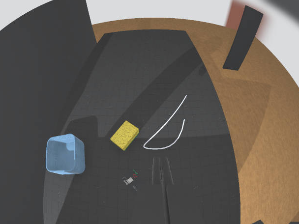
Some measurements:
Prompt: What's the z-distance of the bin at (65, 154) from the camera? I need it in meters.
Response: About 0.404 m.

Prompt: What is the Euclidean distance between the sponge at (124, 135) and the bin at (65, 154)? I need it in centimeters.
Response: About 27.2 cm.

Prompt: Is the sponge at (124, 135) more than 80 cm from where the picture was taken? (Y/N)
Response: N.

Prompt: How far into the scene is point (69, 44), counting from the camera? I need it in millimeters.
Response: About 658 mm.

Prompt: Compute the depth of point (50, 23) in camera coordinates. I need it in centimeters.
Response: About 41.6 cm.

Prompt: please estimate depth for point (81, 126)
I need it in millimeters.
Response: About 476 mm.

